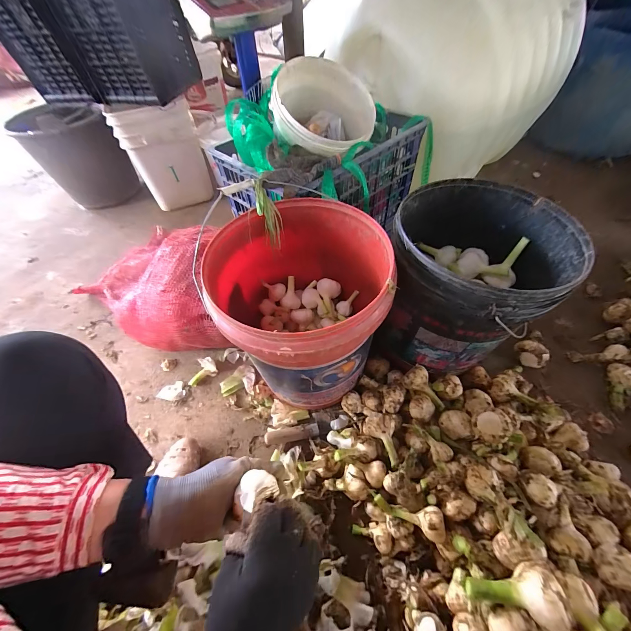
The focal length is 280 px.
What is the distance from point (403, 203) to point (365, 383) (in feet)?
1.25

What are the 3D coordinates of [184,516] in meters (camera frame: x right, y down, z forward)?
(-0.130, 0.199, 0.274)

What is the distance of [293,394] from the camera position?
1.885 ft

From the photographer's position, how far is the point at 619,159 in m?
1.10

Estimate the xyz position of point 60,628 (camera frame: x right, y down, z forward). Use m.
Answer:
(-0.230, 0.283, 0.250)

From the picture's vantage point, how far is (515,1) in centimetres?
66.9

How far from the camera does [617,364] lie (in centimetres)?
64.3

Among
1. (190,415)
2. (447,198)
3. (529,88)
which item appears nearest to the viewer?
(447,198)

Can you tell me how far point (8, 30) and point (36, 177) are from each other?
2.368 feet

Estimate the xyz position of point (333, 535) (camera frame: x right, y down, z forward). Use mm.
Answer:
(34, 415, 523)

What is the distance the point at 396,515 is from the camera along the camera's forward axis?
477 millimetres

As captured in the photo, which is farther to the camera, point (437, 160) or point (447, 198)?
point (437, 160)

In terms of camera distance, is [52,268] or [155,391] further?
[52,268]

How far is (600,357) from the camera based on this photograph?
0.67 m

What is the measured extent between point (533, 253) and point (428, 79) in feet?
1.84

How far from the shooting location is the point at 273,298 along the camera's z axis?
25.62 inches

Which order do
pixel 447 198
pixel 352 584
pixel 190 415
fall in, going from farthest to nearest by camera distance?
pixel 190 415, pixel 447 198, pixel 352 584

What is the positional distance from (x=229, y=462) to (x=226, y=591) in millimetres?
119

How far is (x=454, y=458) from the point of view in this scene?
1.702 feet

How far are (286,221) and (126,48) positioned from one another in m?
0.77

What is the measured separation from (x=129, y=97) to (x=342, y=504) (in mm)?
1302

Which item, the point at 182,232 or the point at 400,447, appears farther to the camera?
the point at 182,232

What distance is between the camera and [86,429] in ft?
1.27
